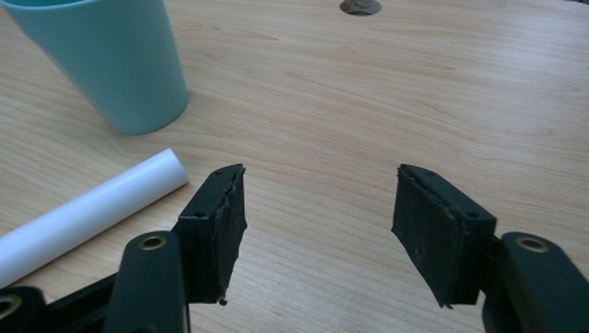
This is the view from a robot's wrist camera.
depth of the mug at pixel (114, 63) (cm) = 19
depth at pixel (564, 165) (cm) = 20
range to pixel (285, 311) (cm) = 15
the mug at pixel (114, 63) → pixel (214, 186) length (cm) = 15
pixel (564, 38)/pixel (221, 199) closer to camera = pixel (221, 199)
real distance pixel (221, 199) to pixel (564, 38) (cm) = 38
